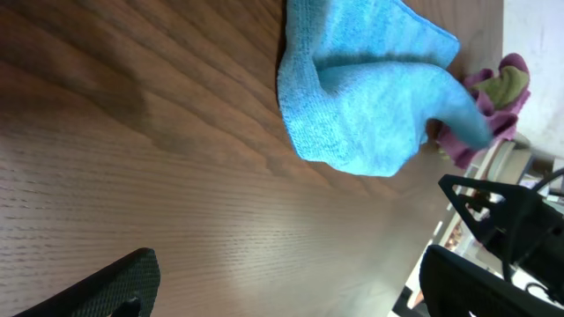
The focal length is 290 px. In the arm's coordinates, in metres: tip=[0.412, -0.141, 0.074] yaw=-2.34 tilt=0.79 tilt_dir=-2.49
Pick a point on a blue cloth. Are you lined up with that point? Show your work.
Blue cloth: at (367, 84)
Going straight down, the gripper lands at: (164, 160)
Gap right in the image ≈ 0.154 m
Gap up in the image ≈ 0.012 m
Image right, in the arm's axes = (cos(yaw), sin(yaw)) = (cos(-2.34), sin(-2.34)) = (-0.696, -0.718)
Image up, in the arm's axes = (-sin(yaw), cos(yaw)) = (0.718, -0.696)
Move = gap right × image right + gap up × image up = 0.154 × (-0.696, -0.718) + 0.012 × (0.718, -0.696) = (-0.099, -0.119) m
Goal = tip + move = (0.412, -0.141) + (-0.099, -0.119) = (0.313, -0.260) m
Distance to move = √((-0.099)² + (-0.119)²) = 0.155 m
Lined up (within 0.02 m)? 0.155 ≥ 0.02, so no
